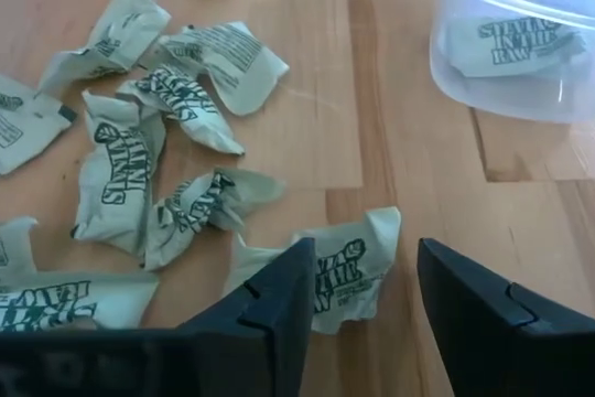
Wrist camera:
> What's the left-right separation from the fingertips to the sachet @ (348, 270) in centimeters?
0.8 centimeters left
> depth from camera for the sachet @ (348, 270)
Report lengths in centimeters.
About 10.6 centimeters
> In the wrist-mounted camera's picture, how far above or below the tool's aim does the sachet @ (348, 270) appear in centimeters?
0.2 centimeters down
